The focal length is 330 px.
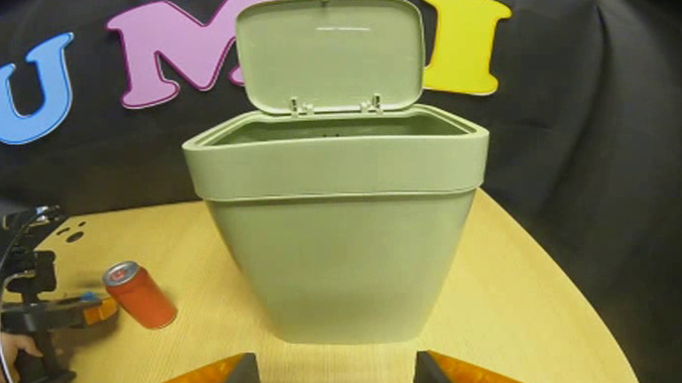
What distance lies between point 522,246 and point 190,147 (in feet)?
1.708

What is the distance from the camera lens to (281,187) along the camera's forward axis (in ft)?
0.598

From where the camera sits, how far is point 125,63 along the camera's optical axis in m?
0.421

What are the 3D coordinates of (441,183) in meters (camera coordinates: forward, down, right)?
(0.180, -0.007, 0.059)

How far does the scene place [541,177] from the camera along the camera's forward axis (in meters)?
0.703

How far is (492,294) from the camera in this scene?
14.61 inches

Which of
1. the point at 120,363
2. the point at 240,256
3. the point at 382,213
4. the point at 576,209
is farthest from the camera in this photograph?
the point at 576,209

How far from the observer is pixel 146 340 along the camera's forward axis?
31.4 centimetres

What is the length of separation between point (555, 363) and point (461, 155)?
1.012 feet

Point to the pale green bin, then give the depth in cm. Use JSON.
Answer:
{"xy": [336, 227], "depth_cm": 20.4}

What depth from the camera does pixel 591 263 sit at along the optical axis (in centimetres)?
62.2

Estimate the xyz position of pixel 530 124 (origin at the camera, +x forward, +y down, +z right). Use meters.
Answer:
(0.599, -0.190, 0.420)

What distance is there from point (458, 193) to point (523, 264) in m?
0.345

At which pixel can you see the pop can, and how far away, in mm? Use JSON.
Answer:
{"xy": [139, 294], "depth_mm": 298}

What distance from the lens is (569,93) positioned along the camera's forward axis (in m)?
0.540

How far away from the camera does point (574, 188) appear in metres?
0.664

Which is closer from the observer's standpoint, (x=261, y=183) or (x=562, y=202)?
(x=261, y=183)

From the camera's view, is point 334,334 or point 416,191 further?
point 334,334

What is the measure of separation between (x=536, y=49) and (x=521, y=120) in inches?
7.59
